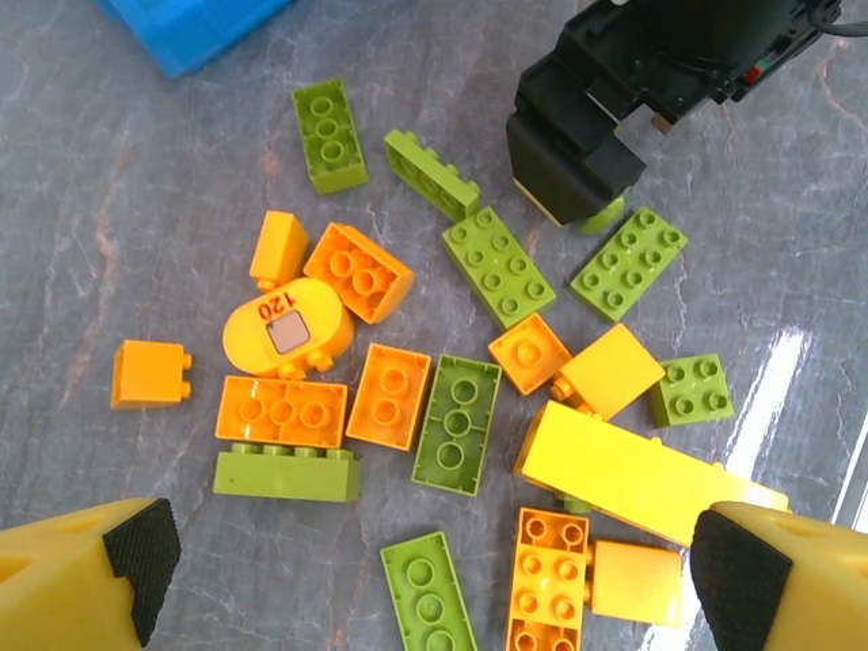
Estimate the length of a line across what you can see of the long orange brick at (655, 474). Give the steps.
Actual size ≈ 3.3 cm
Endpoints: (635, 526), (667, 446)
Apparent size = √((667 − 635)² + (526 − 446)²) = 86 px
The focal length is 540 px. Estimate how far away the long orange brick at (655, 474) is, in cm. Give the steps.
Depth = focal length × actual size / apparent size = 540 × 3.3 / 86 = 20.7 cm
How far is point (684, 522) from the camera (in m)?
0.202
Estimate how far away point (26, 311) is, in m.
0.319
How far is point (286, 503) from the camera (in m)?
0.276
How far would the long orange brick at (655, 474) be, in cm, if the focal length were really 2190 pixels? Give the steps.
Depth = focal length × actual size / apparent size = 2190 × 3.3 / 86 = 84.0 cm
